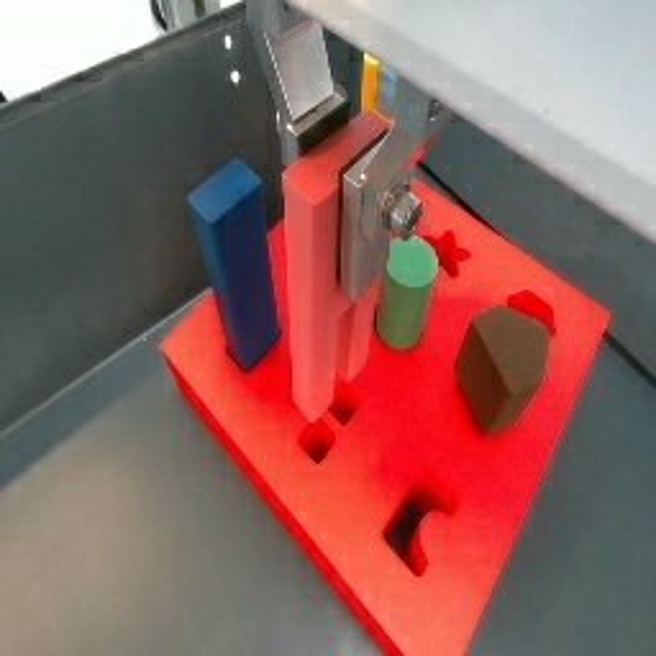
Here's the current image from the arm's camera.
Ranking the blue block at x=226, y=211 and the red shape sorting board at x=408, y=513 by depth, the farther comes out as the red shape sorting board.
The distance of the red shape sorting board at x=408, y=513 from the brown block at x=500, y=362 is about 10.5 cm.
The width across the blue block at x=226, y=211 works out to 3.4 cm.
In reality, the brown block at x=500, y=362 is 4.4 cm wide.
